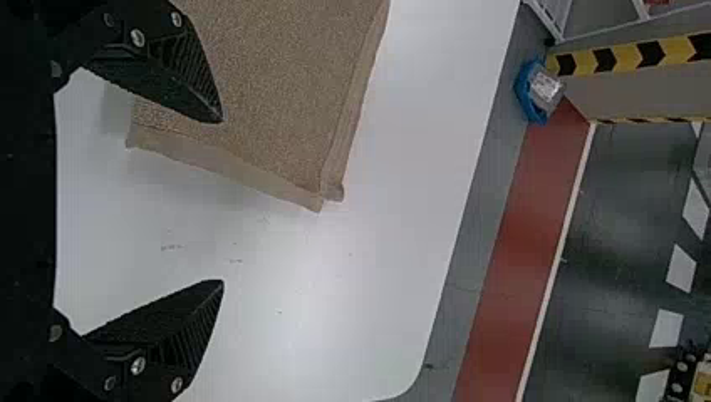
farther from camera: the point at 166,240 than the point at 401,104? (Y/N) N
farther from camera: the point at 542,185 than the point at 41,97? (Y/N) Y
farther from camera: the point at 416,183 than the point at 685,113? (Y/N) N
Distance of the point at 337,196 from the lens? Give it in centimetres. 31.7 cm
